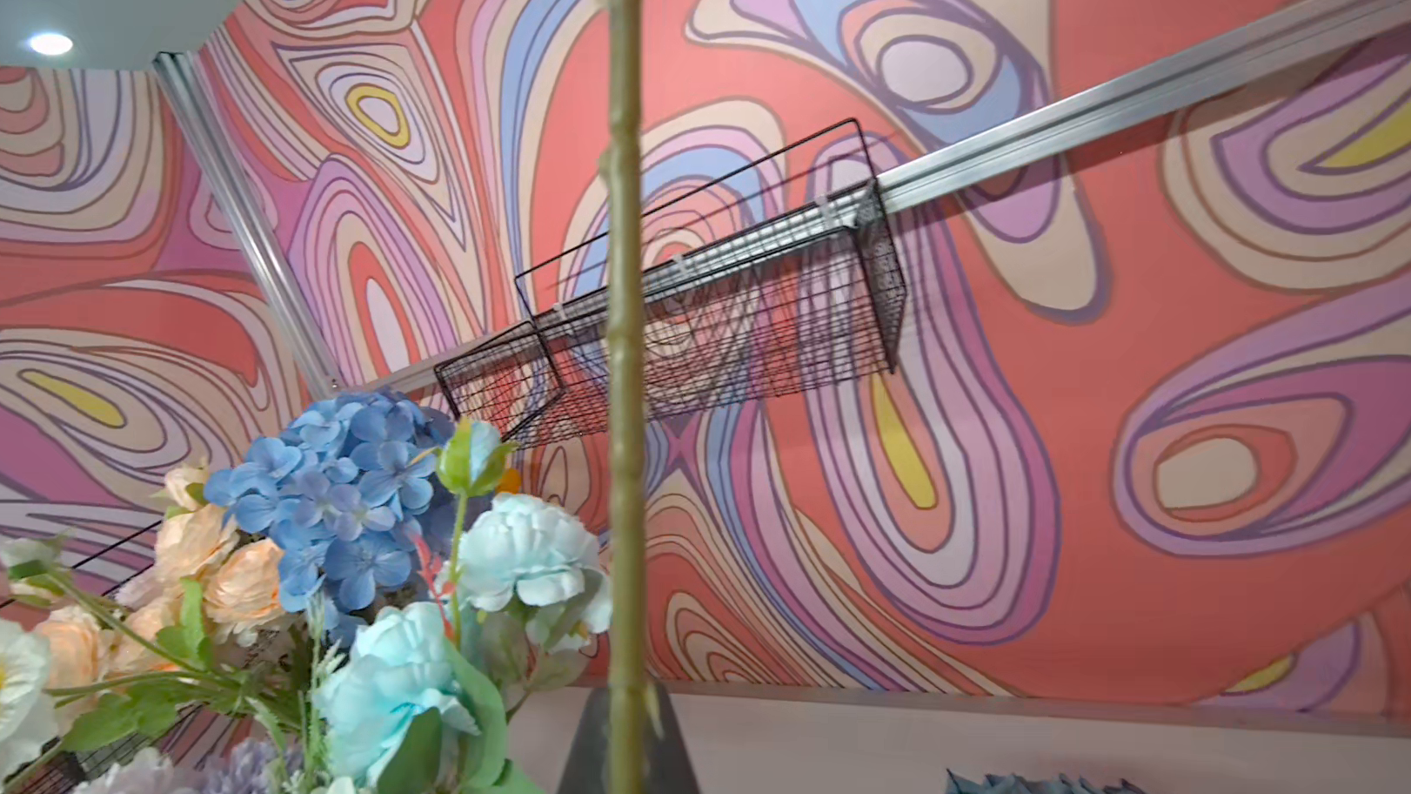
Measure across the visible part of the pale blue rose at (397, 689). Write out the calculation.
Real span ~ 5.3 cm
Edges: (320, 713), (453, 672)
Span in pixels = sqrt((453 - 320)**2 + (713 - 672)**2) = 139 px
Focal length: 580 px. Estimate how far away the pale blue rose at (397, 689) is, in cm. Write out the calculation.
Distance = focal length * real span / span in pixels = 580 * 5.3 / 139 = 22.1 cm
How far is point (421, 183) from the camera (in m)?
0.713
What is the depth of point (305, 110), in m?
0.759
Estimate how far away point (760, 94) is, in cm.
50.5
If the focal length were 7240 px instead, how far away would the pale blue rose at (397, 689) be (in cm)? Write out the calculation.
Distance = focal length * real span / span in pixels = 7240 * 5.3 / 139 = 276.1 cm
